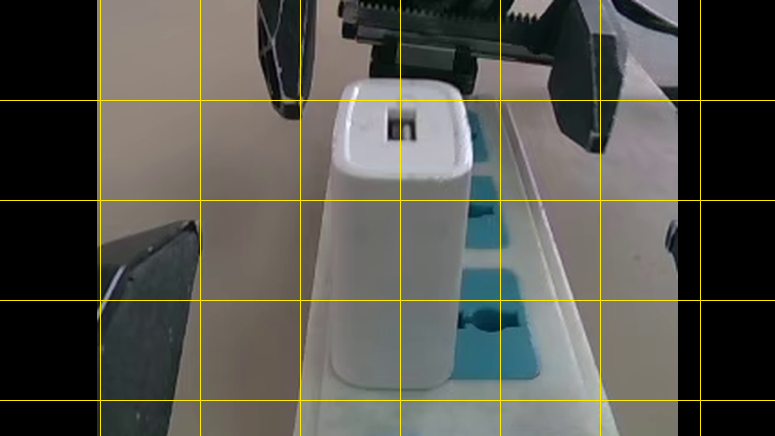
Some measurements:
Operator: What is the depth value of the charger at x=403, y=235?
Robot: Roughly 0.116 metres from the viewpoint.
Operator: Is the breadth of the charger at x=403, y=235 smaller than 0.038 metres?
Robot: yes
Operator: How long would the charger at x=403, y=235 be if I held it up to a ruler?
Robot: Somewhere around 0.058 metres.
